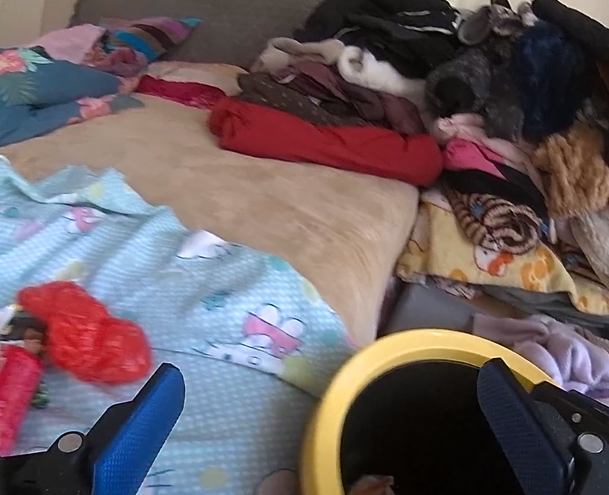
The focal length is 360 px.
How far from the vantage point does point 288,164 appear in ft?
2.343

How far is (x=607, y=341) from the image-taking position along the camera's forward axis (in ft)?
1.925

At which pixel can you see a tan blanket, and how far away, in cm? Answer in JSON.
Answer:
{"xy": [267, 189], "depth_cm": 58.3}

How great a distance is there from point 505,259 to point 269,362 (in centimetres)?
66.1

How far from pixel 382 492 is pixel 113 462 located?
0.397 meters

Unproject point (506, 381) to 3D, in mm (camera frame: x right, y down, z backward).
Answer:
(59, 39, -89)

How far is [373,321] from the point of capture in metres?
0.482

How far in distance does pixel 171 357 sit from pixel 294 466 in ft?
0.395

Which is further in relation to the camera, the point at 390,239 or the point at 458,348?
the point at 390,239

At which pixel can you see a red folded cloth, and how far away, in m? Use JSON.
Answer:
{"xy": [327, 143], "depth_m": 0.734}

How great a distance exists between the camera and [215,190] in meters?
0.542

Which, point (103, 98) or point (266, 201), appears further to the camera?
point (103, 98)

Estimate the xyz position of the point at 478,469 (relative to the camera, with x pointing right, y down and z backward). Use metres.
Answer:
(0.186, 0.239, -0.302)

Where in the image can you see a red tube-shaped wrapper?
(2, 409)

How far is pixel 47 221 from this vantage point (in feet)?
1.054

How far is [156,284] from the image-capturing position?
30.5 cm

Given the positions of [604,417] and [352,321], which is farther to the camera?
[352,321]

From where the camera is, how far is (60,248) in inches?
12.15

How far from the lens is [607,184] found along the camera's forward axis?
548mm

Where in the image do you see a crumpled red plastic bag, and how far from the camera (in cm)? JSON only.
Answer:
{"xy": [86, 334], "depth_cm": 19.1}

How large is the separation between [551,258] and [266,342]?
2.408 feet
